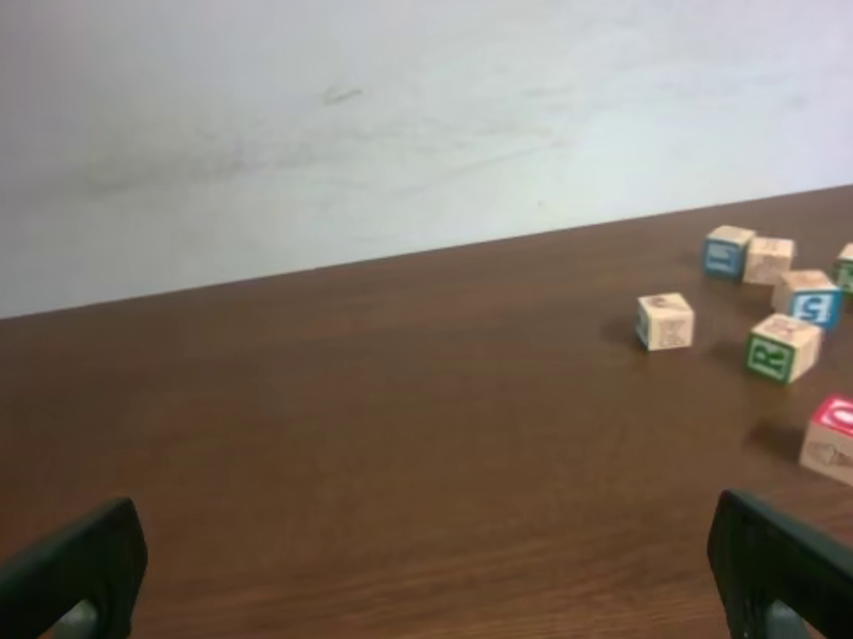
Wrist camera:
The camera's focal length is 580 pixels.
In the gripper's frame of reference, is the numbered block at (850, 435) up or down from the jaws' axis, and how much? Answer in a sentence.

It's 10.4cm down in the gripper's frame.

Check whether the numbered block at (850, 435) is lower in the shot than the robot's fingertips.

No.

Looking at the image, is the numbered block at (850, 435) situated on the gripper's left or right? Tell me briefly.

Right for the numbered block at (850, 435).

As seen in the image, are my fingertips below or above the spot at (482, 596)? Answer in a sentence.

In the image, the fingertips are above the spot at (482, 596).

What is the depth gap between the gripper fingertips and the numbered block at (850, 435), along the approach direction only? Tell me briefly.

Close to 16.1cm.

